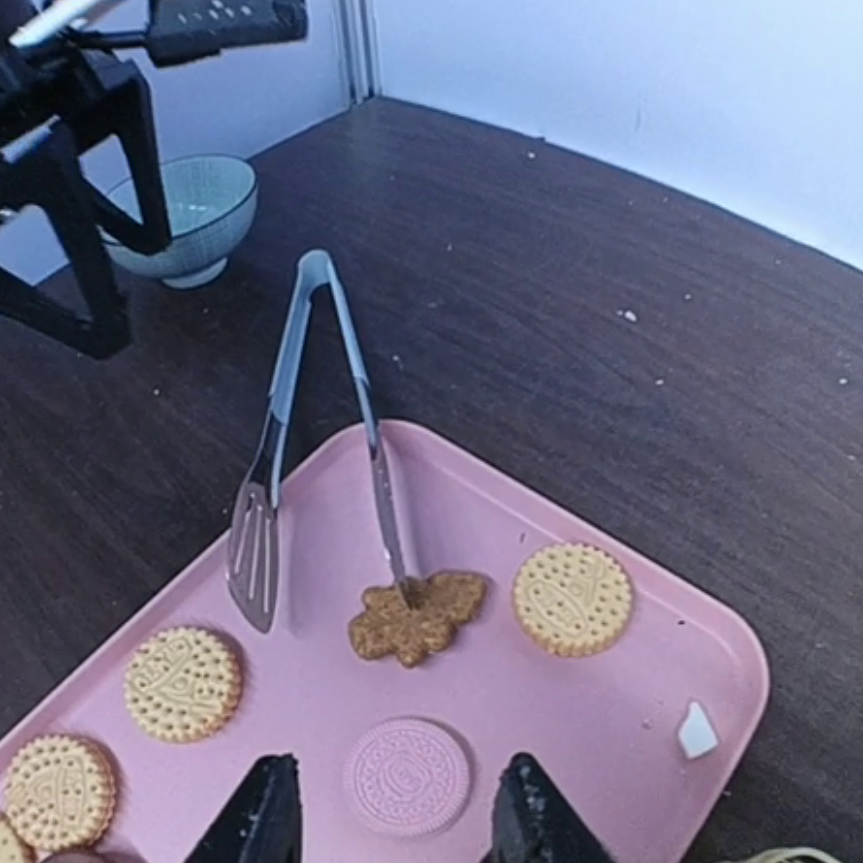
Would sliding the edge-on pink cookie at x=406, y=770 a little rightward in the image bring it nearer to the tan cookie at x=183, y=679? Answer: No
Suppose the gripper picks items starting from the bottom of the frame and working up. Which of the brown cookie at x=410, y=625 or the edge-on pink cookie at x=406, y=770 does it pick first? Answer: The edge-on pink cookie
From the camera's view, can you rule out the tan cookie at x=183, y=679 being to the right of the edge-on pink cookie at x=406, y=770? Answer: Yes
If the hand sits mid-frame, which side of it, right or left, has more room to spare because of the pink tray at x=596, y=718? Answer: Left
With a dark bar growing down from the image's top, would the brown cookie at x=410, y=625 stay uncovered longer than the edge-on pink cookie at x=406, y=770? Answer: No
